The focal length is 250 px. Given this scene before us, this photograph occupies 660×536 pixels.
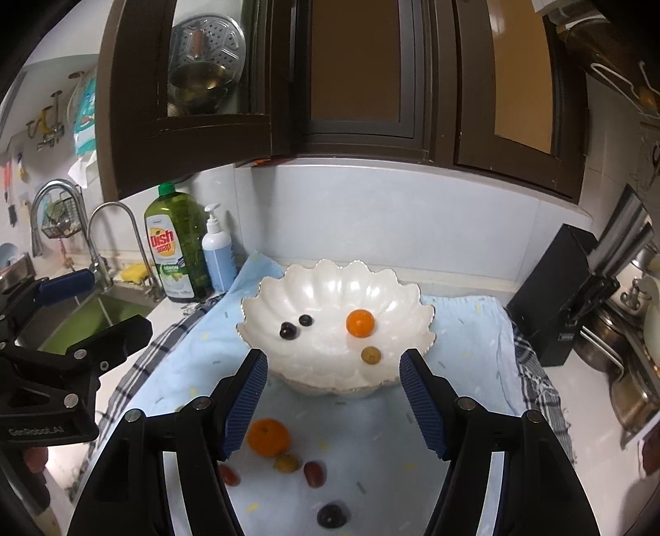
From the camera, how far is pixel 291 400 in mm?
302

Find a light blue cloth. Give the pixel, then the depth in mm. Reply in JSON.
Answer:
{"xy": [371, 445], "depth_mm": 247}

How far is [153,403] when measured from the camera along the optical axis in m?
0.263

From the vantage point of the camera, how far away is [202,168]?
26.3 centimetres

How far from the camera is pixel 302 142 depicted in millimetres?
503

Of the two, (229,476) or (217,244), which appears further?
(217,244)

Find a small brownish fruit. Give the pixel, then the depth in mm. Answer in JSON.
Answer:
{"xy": [287, 463], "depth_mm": 216}

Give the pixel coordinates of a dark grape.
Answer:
(331, 516)

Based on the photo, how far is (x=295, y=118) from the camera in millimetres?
483

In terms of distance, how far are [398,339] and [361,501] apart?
0.240m

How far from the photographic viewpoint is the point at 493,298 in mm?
425

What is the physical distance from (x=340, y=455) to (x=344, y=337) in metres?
0.191

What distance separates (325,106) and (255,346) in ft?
1.669

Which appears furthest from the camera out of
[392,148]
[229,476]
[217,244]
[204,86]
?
[392,148]

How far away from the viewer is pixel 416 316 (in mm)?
375

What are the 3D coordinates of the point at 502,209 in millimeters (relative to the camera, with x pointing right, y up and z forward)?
(311, 138, 380)

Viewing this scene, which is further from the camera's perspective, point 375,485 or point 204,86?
point 204,86

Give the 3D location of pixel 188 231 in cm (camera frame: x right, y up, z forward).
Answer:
(-26.7, 9.6, 40.6)

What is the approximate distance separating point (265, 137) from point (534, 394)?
1.959 feet

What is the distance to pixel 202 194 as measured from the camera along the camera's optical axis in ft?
1.498

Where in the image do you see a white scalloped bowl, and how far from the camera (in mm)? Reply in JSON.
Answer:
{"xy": [268, 301], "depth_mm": 415}
